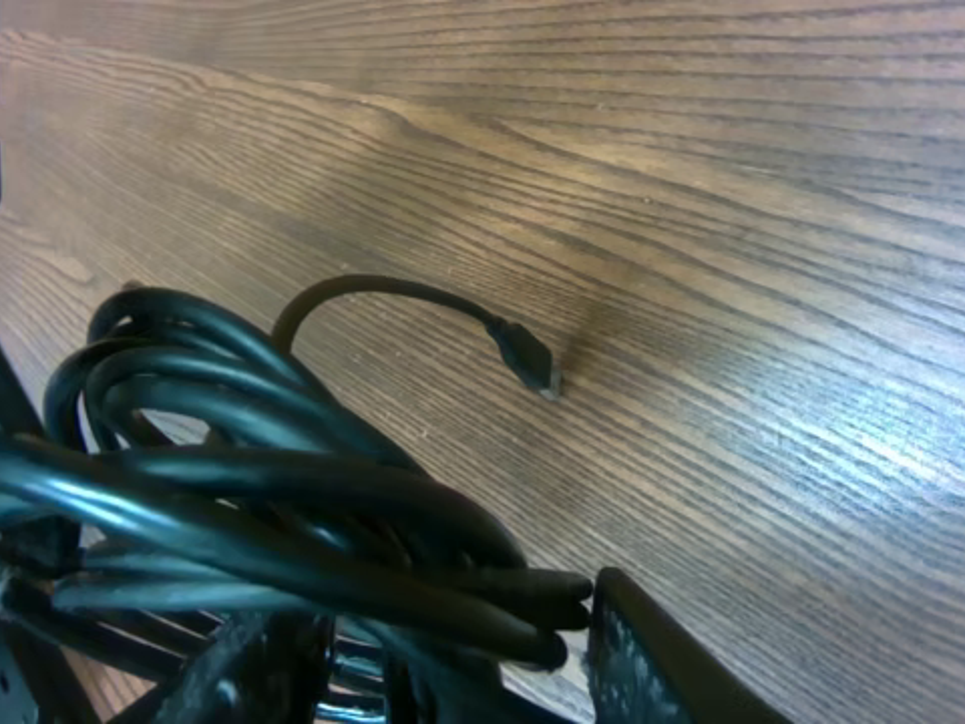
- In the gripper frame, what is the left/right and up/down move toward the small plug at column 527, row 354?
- Right 21 mm and down 26 mm.
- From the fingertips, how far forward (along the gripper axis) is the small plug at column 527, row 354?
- 145 mm.
